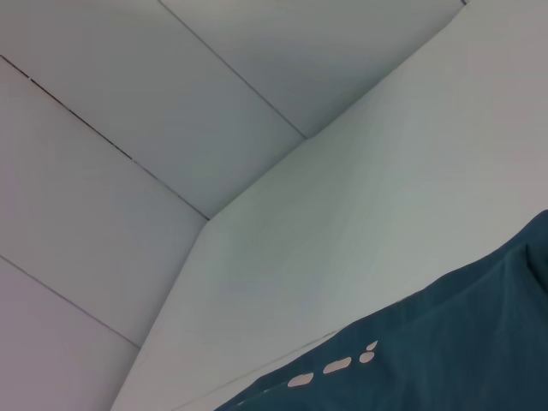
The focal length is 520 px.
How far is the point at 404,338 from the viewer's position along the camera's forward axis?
0.411 m

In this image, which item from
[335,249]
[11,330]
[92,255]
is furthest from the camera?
[92,255]

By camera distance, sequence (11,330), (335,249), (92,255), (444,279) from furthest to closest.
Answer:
(92,255)
(11,330)
(335,249)
(444,279)

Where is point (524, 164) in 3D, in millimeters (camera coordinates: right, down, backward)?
(215, -37, -460)

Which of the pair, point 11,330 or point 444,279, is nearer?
point 444,279

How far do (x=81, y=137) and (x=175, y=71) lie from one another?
287 mm

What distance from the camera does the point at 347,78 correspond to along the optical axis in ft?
3.074

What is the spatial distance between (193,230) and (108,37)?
463 mm

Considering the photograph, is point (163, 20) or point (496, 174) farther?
point (163, 20)

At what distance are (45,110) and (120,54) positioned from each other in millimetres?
235

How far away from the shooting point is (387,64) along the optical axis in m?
0.908

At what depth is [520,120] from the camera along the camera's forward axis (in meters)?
0.510

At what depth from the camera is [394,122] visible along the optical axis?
75.6 centimetres

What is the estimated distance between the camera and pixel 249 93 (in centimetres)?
99.7

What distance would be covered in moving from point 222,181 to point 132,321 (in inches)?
13.86

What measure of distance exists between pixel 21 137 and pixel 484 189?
909mm

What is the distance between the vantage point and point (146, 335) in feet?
3.409

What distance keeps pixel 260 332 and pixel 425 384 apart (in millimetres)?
318

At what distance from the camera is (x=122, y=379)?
38.19 inches

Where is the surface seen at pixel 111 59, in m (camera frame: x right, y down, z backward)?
(-0.322, -0.284, -1.003)

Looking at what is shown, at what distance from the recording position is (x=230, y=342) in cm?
70.5

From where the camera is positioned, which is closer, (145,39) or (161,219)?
(145,39)

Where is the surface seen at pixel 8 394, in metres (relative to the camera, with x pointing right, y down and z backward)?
(-0.438, 0.303, -0.847)
